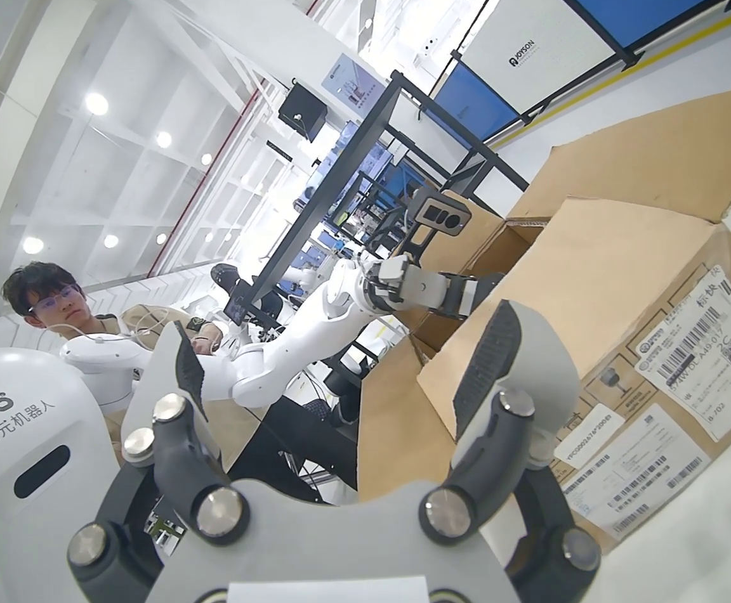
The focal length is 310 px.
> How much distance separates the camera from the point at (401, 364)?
45.1 centimeters
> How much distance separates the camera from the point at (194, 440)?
7.2 centimeters
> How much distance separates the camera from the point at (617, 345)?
20.5 centimeters
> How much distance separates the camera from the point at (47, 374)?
33.8 centimeters
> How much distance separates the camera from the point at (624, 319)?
20.8 centimeters
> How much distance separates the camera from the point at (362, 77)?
309.1 centimeters
